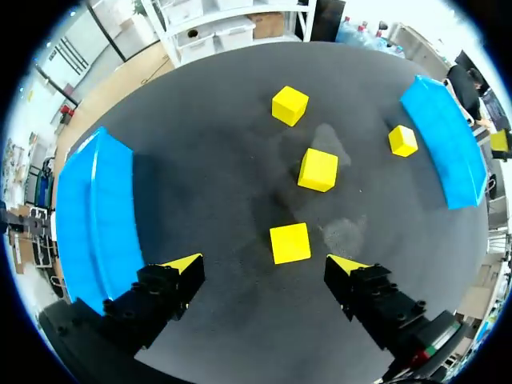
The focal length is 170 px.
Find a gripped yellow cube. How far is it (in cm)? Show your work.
Pixel: (290, 240)
Endpoints: (287, 225), (293, 261)
Size in the image = √((293 - 287)² + (261 - 225)²) = 36 px
Physical size ≈ 3.0 cm
Distance from the camera = focal length · physical size / size in the image = 170 · 3.0 / 36 = 14.2 cm
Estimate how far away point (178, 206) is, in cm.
16.9
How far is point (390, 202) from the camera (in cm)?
16.5
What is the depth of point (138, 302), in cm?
4.4
